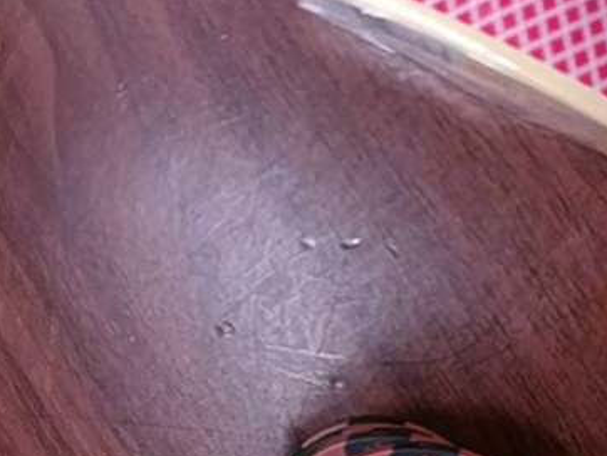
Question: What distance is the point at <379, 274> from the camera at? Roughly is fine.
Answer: 98 mm

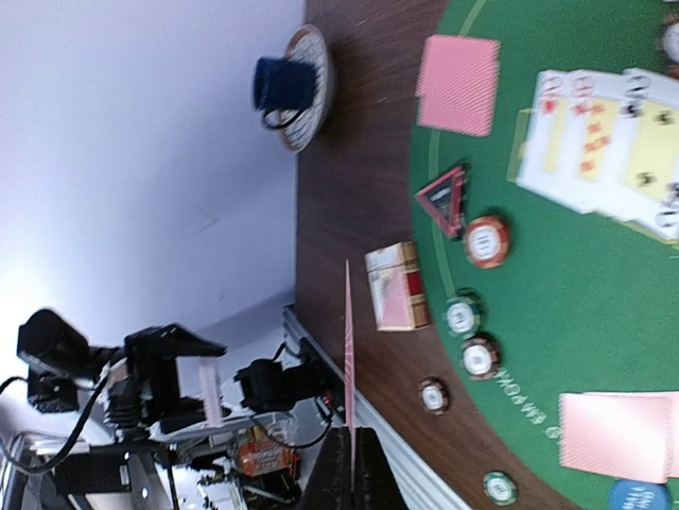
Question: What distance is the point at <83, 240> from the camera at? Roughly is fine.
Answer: 562 mm

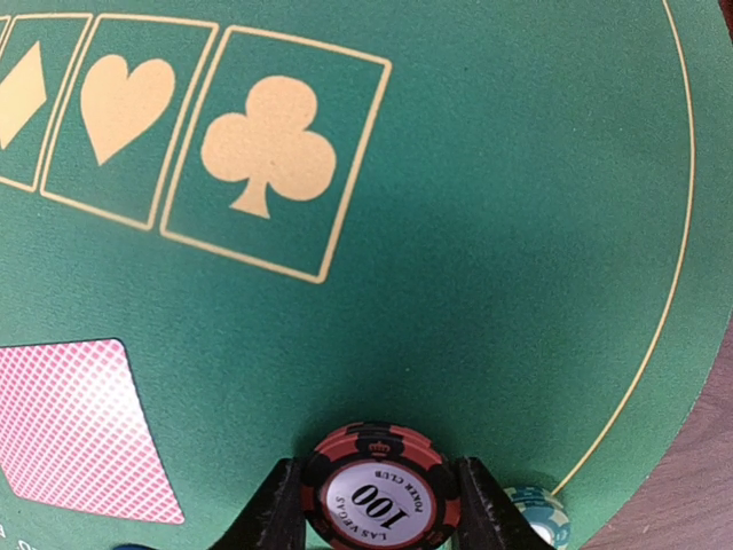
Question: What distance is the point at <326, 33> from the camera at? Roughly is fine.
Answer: 81 mm

